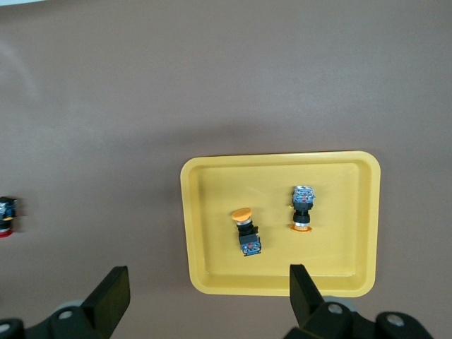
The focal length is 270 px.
Is the yellow tray at pixel 278,283's width under 60 cm?

Yes.

From the camera, how far is the yellow tray at pixel 278,283?

50.9 cm.

